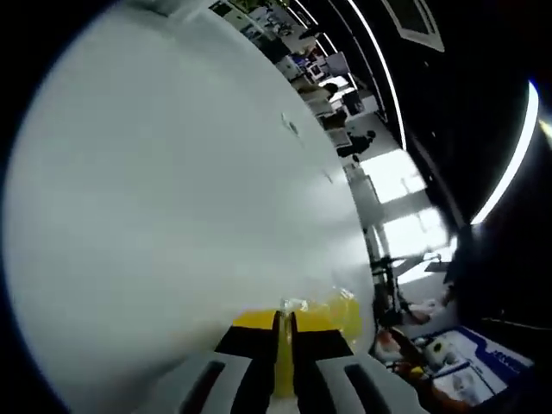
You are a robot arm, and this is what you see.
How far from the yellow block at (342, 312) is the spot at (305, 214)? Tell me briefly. I'd say 16.8cm.
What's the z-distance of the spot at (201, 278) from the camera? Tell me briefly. 11.4cm.
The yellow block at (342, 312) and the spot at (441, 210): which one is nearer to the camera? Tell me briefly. It looks like the yellow block at (342, 312) is nearer.
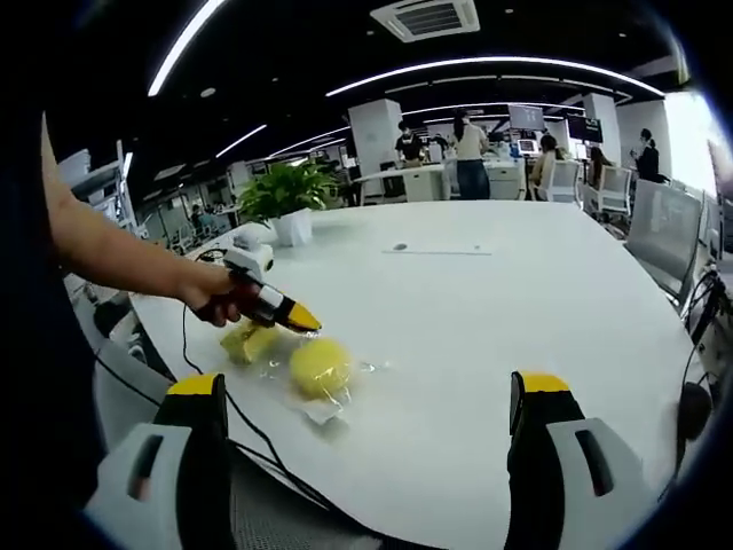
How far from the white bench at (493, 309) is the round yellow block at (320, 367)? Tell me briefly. I'd say 28.1cm.
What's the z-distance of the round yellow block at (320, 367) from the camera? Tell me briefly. 27.4cm.
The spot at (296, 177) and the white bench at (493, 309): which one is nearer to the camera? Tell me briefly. It looks like the white bench at (493, 309) is nearer.
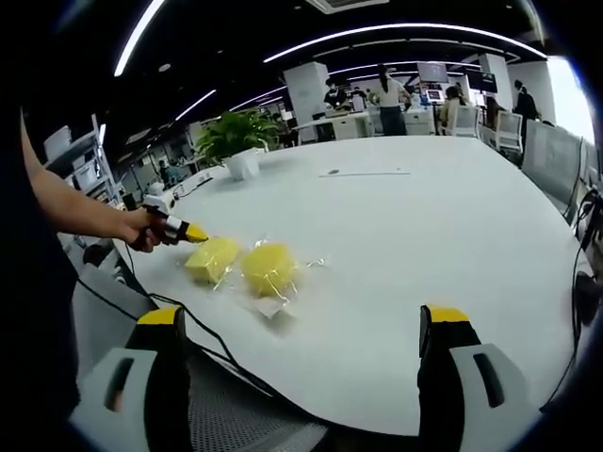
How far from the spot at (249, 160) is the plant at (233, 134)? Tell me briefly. I'd say 14.7cm.
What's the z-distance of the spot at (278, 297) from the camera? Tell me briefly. 25.2cm.
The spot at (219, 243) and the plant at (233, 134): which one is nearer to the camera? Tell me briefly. It looks like the spot at (219, 243) is nearer.
